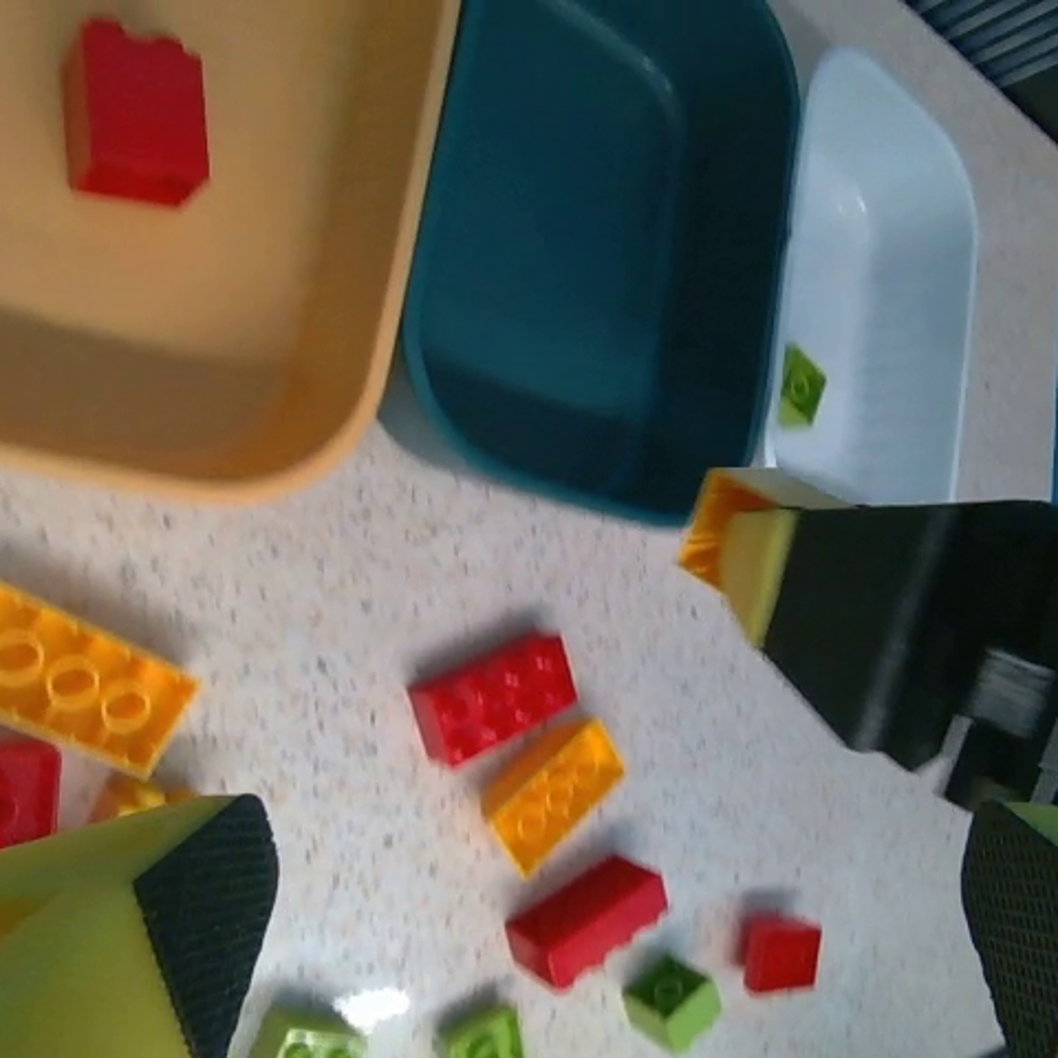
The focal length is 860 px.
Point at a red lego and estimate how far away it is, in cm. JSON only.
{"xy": [133, 93], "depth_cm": 24.3}
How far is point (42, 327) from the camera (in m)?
0.256
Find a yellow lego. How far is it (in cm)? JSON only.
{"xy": [20, 662], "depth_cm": 23.7}
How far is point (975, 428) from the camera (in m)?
0.609
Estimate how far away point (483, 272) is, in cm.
35.3
